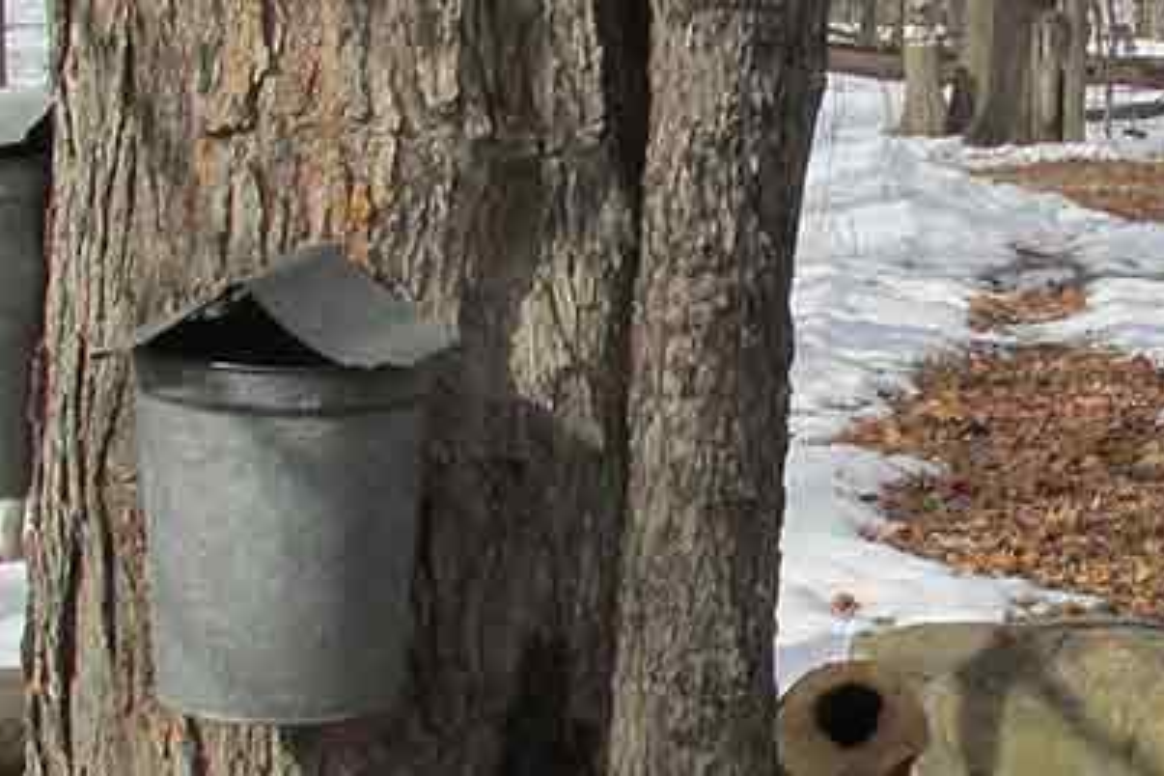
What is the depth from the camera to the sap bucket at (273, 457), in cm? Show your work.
Opposite edges: (321, 245), (255, 723)
Real size across the line of sight ≈ 35.3 cm
Size in the image = √((321 − 255)² + (723 − 245)²) = 483 px
Focal length ≈ 3650 px
Depth = focal length × real size ÷ size in the image = 3650 × 35.3 ÷ 483 = 266.8 cm
